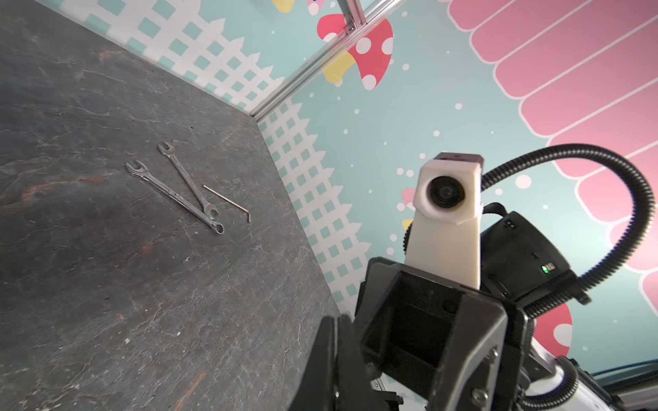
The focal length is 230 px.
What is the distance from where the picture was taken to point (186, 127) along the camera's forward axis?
0.47m

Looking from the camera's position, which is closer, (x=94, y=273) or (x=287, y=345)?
(x=94, y=273)

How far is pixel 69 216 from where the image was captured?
0.25m

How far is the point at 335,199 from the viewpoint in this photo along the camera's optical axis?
0.72 metres

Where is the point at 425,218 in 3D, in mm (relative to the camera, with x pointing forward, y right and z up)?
(153, 61, -13)

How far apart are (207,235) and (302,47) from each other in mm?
570

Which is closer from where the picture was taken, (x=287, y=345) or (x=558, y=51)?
(x=287, y=345)

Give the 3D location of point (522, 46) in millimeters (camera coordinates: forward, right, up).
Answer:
(552, 456, 342)

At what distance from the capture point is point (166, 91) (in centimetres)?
47.3

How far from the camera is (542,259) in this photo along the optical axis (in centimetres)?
17.7

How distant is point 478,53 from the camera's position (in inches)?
23.06

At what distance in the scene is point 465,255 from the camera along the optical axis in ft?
0.47

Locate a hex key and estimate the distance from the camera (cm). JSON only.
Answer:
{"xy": [228, 200], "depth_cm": 47.2}

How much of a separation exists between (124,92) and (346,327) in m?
0.51

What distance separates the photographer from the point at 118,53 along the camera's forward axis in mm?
411

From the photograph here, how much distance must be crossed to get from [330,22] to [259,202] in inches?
20.38

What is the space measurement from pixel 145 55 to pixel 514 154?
34.00 inches
